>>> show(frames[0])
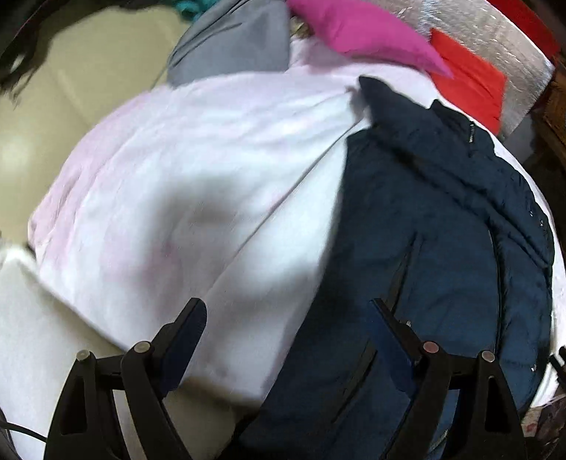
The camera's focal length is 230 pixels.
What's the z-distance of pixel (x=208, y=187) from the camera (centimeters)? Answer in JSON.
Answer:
{"estimate_cm": 20.9}
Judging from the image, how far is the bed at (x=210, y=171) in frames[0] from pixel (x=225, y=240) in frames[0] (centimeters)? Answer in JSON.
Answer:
{"estimate_cm": 8.2}
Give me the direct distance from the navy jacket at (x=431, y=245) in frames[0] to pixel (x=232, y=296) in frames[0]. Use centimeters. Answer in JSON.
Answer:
{"estimate_cm": 18.4}
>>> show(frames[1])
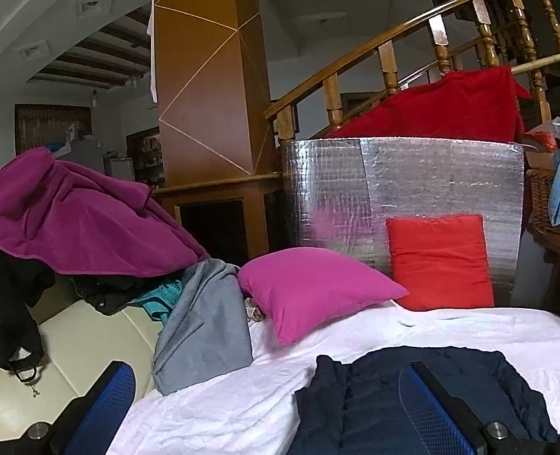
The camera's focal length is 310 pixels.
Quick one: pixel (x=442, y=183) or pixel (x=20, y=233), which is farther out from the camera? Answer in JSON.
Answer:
{"estimate": "pixel (x=442, y=183)"}
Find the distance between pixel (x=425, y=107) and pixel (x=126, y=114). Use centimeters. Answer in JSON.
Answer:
{"estimate_cm": 495.0}
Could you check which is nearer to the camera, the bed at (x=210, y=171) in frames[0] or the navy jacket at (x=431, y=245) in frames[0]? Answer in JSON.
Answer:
{"estimate": "navy jacket"}
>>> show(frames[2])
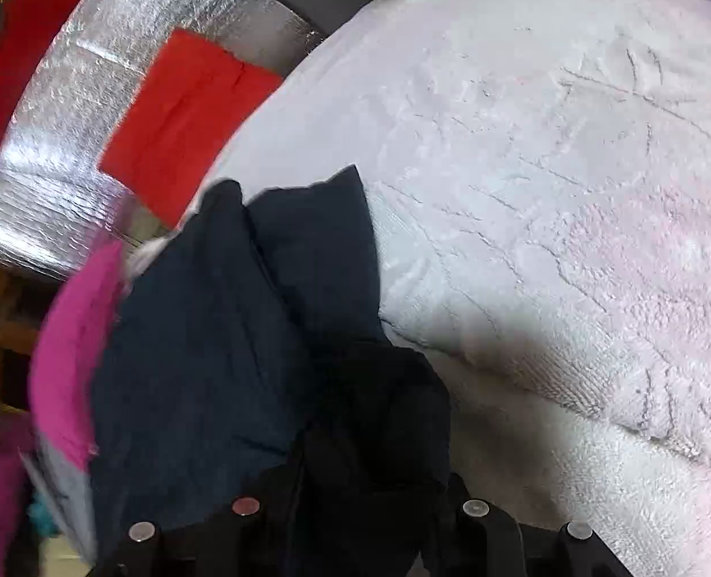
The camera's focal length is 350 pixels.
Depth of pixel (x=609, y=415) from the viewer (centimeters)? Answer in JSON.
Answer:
{"estimate_cm": 9.4}
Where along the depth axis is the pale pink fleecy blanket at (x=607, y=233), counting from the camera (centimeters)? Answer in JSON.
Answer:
{"estimate_cm": 12.3}
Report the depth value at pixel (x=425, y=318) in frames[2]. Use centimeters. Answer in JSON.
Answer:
{"estimate_cm": 16.8}
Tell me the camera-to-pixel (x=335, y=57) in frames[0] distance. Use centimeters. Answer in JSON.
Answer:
{"estimate_cm": 42.6}
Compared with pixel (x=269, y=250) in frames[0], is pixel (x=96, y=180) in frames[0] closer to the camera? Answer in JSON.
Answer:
{"estimate": false}
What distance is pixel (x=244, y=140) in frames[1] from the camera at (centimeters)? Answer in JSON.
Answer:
{"estimate_cm": 107.0}
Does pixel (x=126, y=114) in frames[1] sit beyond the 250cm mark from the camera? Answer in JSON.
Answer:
{"estimate": true}
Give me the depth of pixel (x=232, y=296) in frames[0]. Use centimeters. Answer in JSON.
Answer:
{"estimate_cm": 16.2}
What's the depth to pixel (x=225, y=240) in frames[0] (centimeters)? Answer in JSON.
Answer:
{"estimate_cm": 18.4}
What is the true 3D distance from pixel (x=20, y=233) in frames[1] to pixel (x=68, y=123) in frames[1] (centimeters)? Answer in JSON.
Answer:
{"estimate_cm": 449.7}
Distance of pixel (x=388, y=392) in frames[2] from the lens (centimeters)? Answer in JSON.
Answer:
{"estimate_cm": 10.9}
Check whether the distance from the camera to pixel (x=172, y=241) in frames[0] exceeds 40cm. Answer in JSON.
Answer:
{"estimate": false}
